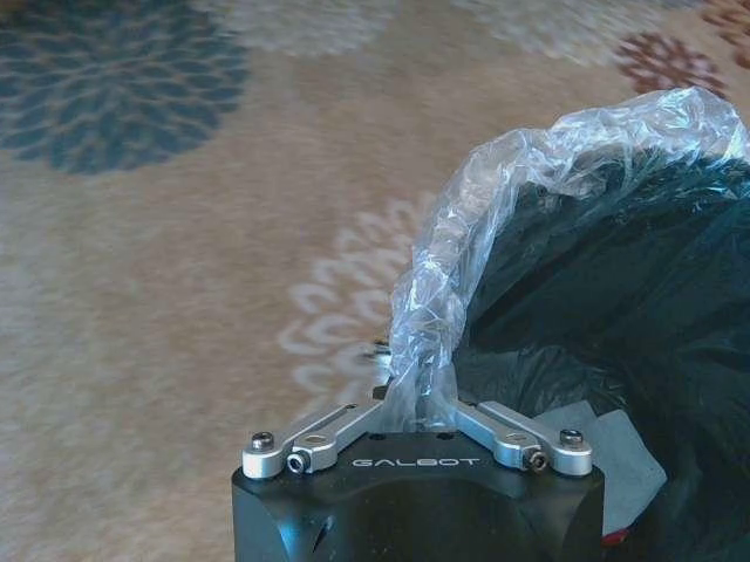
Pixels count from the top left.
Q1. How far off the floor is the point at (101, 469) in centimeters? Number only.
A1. 0.0

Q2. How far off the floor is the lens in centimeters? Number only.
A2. 50.8

